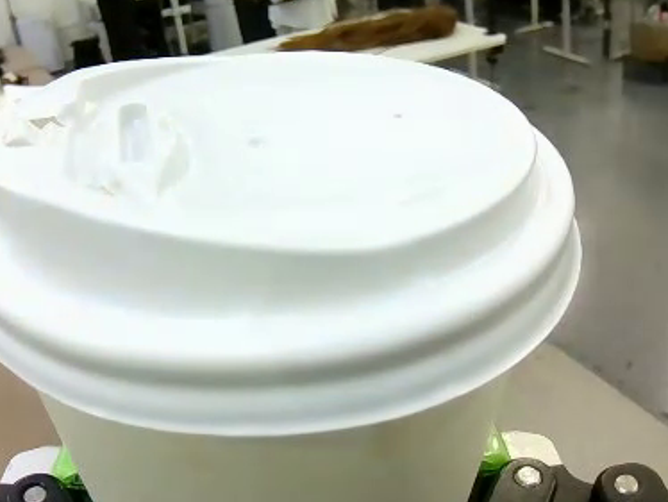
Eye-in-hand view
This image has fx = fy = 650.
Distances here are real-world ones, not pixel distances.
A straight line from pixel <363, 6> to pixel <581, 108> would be 1.48 m long.
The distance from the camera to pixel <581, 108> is 3.76 m.
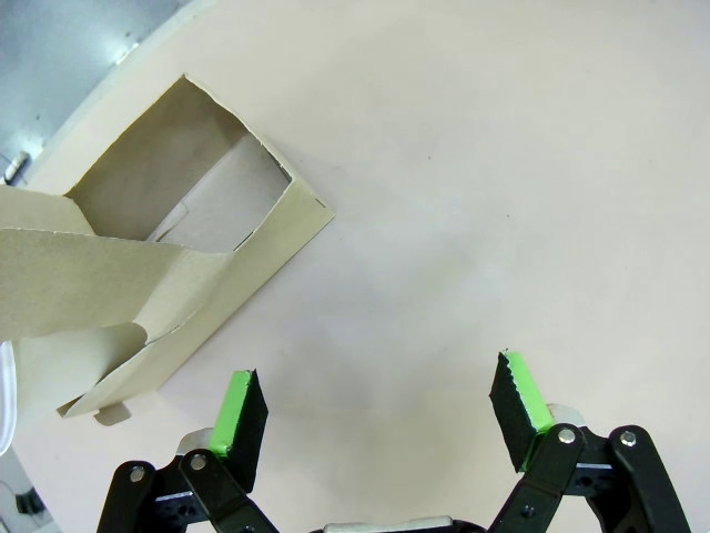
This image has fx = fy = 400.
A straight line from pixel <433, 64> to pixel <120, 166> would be 0.20 m long.
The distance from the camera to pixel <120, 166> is 0.18 m.
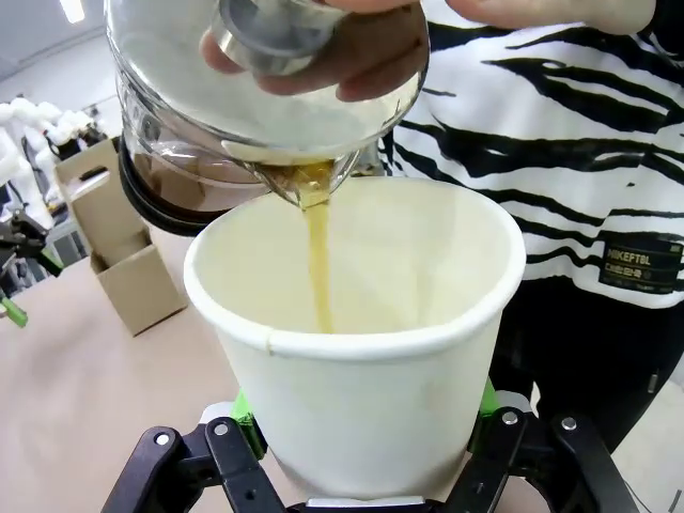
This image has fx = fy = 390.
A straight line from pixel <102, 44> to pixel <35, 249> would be 5.73 m long.
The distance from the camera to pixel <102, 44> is 4.12 m.
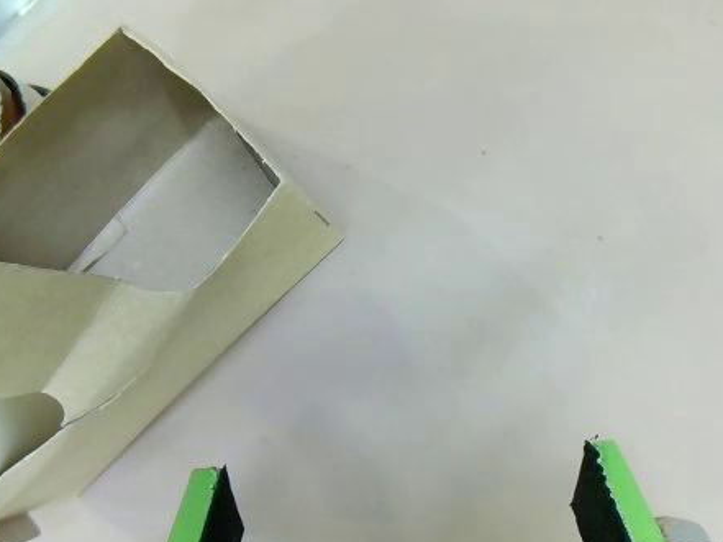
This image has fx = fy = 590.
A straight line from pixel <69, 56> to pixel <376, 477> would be 0.27 m long.
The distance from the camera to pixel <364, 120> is 0.25 m.
